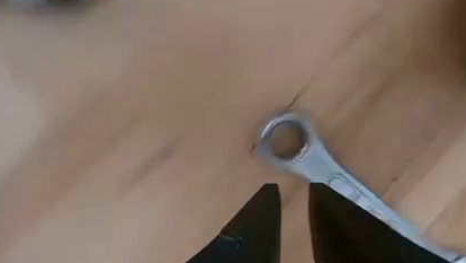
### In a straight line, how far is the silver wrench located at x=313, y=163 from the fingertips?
2.0 cm

